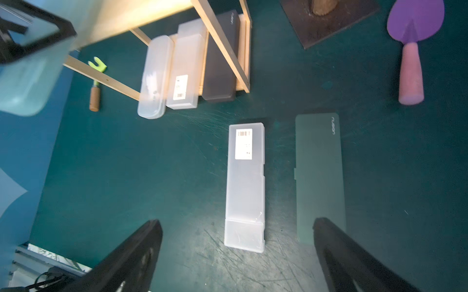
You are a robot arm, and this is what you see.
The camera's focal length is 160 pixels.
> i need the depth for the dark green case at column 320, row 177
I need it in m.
0.270 m.
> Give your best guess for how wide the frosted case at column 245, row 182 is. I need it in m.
0.074 m.
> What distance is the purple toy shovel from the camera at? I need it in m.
0.261 m.
